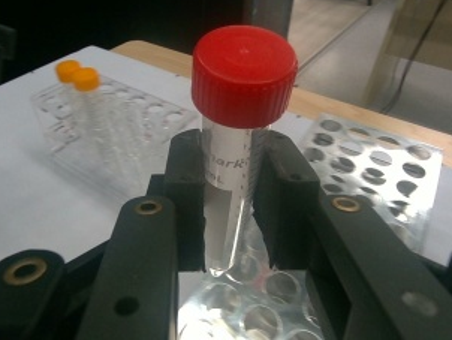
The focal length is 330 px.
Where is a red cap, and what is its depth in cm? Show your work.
Location: (246, 60)
Endpoints: (242, 128), (247, 26)
Size in the image = √((247 − 242)² + (128 − 26)²) = 102 px
True size ≈ 2.1 cm
Distance from the camera = focal length × true size ÷ size in the image = 330 × 2.1 ÷ 102 = 6.8 cm
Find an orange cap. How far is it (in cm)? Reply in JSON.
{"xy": [69, 66], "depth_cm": 27.0}
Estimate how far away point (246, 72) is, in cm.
6.1
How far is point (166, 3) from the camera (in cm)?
120.0
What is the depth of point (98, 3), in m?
0.968
